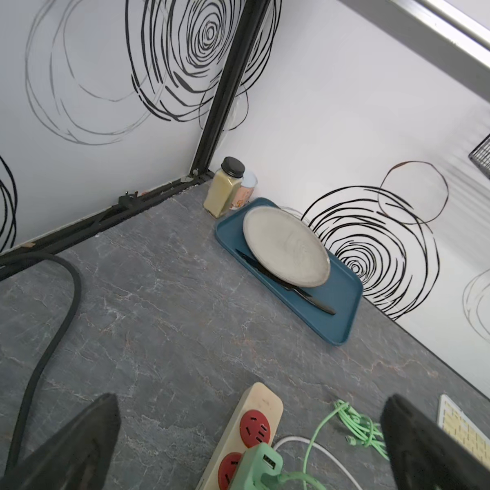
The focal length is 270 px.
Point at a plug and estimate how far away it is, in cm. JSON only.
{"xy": [261, 463], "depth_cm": 23.6}
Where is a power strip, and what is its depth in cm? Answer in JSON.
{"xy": [258, 399], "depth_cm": 32.3}
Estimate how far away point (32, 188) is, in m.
0.35
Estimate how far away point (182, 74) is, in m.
0.46
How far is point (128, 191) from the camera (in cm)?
50.1
